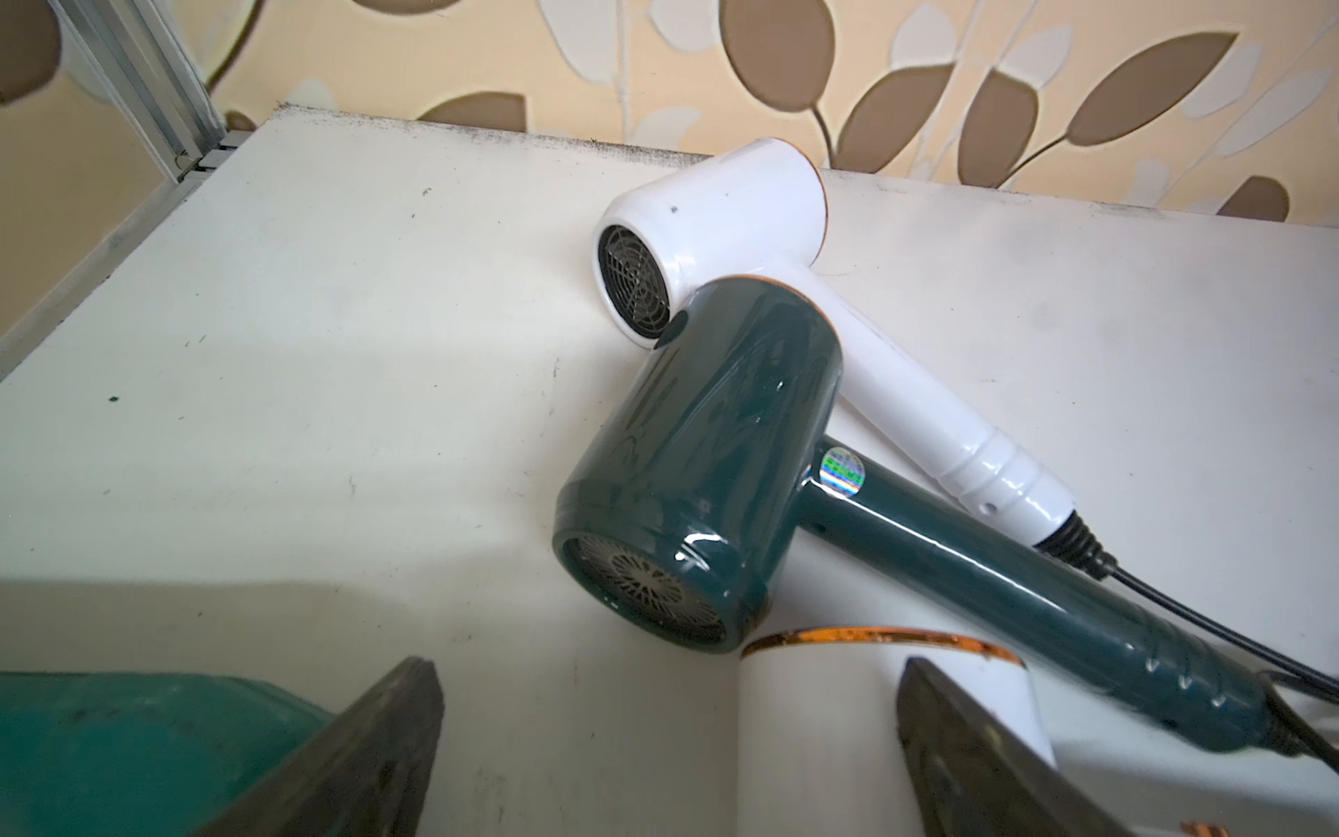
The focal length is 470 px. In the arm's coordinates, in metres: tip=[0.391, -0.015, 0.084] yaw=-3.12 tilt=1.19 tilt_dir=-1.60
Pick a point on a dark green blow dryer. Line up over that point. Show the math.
Dark green blow dryer: at (713, 466)
Going straight down, the gripper lands at: (634, 743)
Error right in the picture ≈ 0.011 m
Error up in the picture ≈ 0.047 m
Picture right, in the arm's axes = (cos(yaw), sin(yaw)) = (cos(-3.12), sin(-3.12)) = (-1.000, -0.022)
Picture up, in the arm's axes = (-sin(yaw), cos(yaw)) = (0.022, -1.000)
Move = error right × picture right + error up × picture up = 0.011 × (-1.000, -0.022) + 0.047 × (0.022, -1.000) = (-0.010, -0.047) m
Goal = tip + move = (0.391, -0.015) + (-0.010, -0.047) = (0.381, -0.062) m
Distance to move = √((-0.010)² + (-0.047)²) = 0.048 m
Lined up already (within 0.02 m)? 0.048 ≥ 0.02, so no
